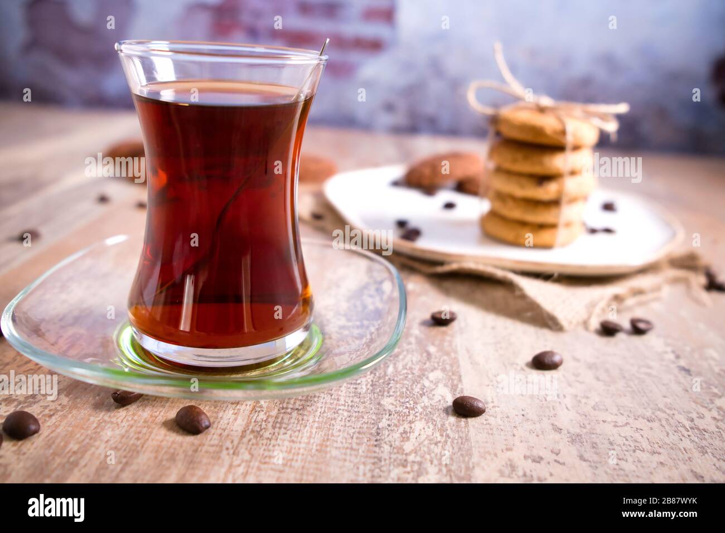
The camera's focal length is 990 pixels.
How do the twine bow and the glass rim at pixel (220, 52) compare, which is closer to the camera?
a) the twine bow
b) the glass rim
b) the glass rim
How distant is the round cookie at pixel (544, 127) from the glass rim at pixel (220, 52)?
a) 19.5 centimetres
b) 39.9 centimetres
a) 19.5 centimetres
Camera-wise, the white rectangular plate at pixel (475, 246) or point (371, 385), which is closer?
a) point (371, 385)
b) the white rectangular plate at pixel (475, 246)
a) point (371, 385)
Estimate the distance between the camera and point (162, 131).
a) 53.0 centimetres
b) 33.2 centimetres
b) 33.2 centimetres
what is distance of the round cookie at pixel (544, 127) to the camera
a) 46.6 centimetres
b) 69.9 centimetres
c) 31.1 centimetres
d) 104.8 centimetres
a) 46.6 centimetres
Between point (447, 184) and point (417, 270), which is further from where the shot was taken?
a) point (417, 270)
b) point (447, 184)
b) point (447, 184)
